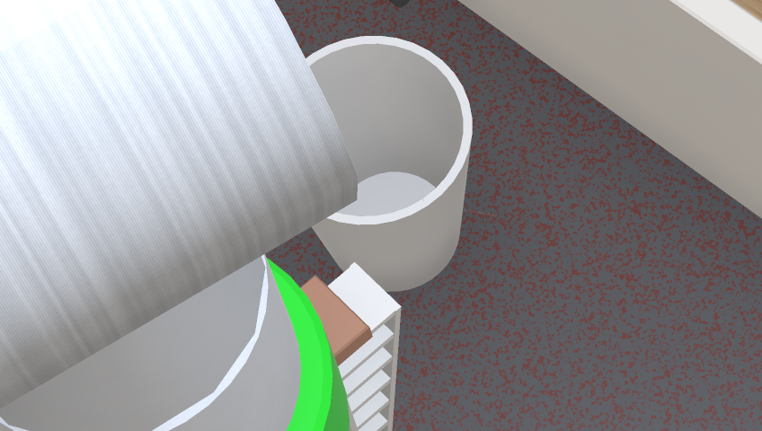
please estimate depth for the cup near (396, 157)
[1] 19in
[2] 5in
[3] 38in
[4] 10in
3
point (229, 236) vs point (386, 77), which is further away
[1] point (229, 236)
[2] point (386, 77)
2
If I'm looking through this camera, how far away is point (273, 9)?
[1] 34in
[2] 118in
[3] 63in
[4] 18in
4
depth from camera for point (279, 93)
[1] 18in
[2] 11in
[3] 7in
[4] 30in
1
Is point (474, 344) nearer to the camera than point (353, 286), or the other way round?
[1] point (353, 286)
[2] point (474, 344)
1
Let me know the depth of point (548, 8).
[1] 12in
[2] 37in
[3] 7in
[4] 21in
2
